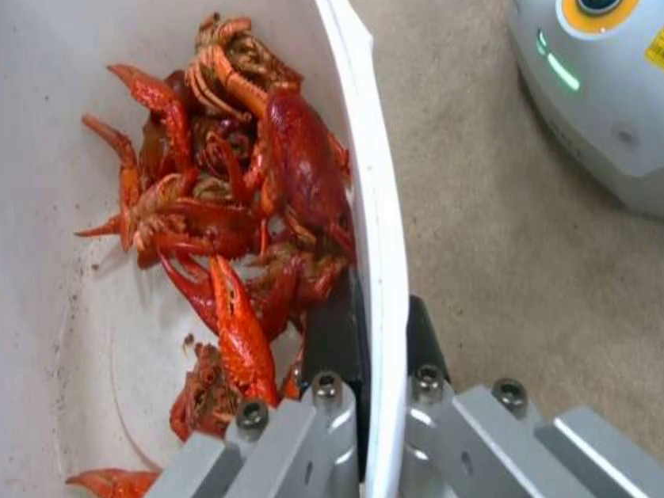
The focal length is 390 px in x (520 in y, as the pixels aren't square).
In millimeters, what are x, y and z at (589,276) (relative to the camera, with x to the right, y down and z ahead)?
(420, 34, 637)

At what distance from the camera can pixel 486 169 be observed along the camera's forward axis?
74.2cm

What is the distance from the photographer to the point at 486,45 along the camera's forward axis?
789 mm

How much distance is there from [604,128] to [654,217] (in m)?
0.174

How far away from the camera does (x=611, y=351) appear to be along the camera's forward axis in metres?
0.606

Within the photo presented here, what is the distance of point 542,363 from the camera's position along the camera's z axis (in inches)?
25.32

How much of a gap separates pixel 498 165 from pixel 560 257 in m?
0.167

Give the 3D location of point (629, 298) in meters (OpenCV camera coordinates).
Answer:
(0.463, 0.058, 0.607)

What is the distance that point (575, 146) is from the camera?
2.011 ft

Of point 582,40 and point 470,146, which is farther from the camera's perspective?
point 470,146

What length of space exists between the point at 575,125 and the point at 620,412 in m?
0.331

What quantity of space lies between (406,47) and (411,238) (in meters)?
0.330

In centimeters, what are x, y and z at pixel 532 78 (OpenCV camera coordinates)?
(32.8, -20.9, 64.3)

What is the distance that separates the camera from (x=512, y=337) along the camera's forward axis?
2.193 ft

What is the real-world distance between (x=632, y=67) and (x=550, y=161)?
9.28 inches

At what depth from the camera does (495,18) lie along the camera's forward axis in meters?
0.792

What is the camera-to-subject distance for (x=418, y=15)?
0.868 metres

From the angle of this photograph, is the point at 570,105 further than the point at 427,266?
No

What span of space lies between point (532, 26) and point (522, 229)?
25.4 centimetres

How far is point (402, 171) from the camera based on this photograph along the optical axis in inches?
31.93
